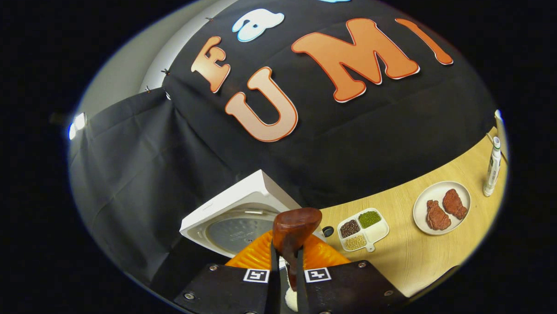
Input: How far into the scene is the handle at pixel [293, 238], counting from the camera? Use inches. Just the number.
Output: 3.3
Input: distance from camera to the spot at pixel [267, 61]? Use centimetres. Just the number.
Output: 42.4
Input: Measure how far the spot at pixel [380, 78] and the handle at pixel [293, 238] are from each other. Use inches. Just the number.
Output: 19.8
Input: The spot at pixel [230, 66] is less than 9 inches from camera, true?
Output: no
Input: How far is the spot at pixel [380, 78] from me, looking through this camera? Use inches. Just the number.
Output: 12.2
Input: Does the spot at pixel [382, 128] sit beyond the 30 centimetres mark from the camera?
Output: yes
